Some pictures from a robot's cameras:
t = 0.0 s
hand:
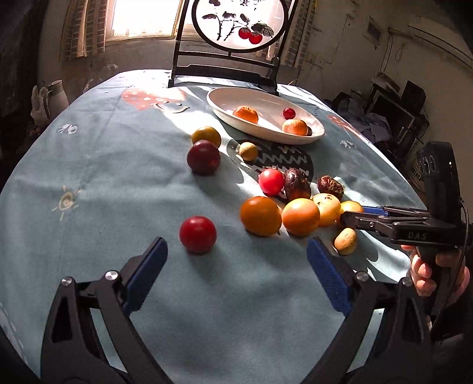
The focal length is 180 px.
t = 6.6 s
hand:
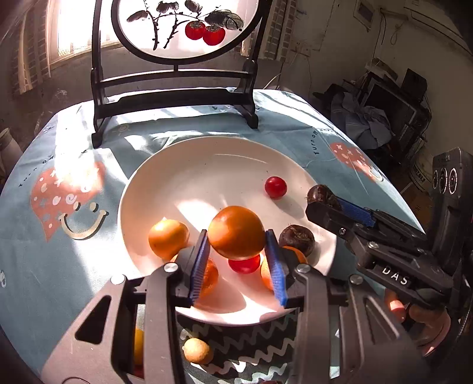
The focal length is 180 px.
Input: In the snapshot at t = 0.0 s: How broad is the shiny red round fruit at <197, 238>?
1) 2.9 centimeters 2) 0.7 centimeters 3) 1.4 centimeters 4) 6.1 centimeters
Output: 1
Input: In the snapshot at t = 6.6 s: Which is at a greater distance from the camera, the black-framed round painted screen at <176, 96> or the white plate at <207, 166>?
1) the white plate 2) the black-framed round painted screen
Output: 2
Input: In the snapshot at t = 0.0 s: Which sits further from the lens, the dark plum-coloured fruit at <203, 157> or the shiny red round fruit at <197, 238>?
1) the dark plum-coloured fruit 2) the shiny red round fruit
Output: 1
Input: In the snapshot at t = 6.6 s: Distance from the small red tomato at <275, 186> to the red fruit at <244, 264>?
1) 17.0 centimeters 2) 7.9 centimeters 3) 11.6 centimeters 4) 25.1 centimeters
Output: 3
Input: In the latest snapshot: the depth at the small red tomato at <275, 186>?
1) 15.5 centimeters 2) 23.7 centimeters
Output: 2
